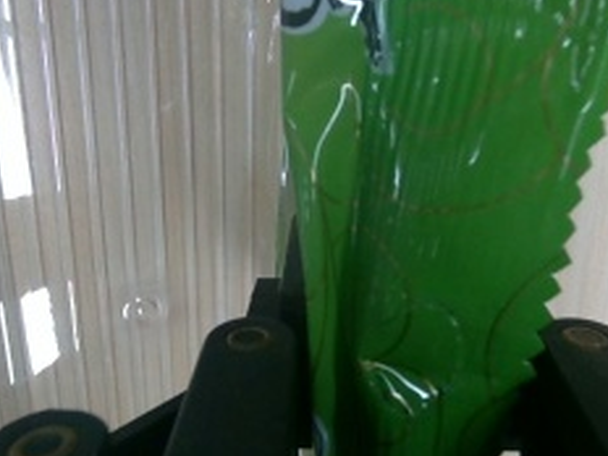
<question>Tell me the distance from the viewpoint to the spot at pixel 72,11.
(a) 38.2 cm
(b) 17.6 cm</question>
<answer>b</answer>
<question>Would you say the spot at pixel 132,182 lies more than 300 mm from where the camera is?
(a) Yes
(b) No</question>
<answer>b</answer>
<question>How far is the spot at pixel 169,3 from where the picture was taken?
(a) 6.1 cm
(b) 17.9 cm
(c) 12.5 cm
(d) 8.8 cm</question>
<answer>b</answer>
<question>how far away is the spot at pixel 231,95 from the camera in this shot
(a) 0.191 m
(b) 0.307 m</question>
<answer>a</answer>
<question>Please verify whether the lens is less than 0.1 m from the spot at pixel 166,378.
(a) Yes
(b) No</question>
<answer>b</answer>
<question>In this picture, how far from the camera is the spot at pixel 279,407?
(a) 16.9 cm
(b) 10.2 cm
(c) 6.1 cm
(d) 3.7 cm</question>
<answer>c</answer>
